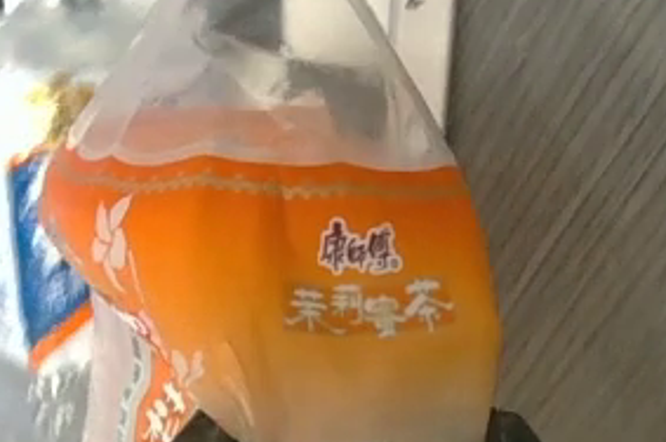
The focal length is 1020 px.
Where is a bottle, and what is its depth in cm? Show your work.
Location: (255, 186)
Endpoints: (174, 375), (491, 283)
Apparent span = √((491 − 174)² + (375 − 283)²) = 330 px
Real span ≈ 4.3 cm
Depth = focal length × real span ÷ apparent span = 1020 × 4.3 ÷ 330 = 13.3 cm
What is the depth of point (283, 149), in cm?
13.4
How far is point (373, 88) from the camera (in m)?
0.145
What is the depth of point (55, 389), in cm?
24.1
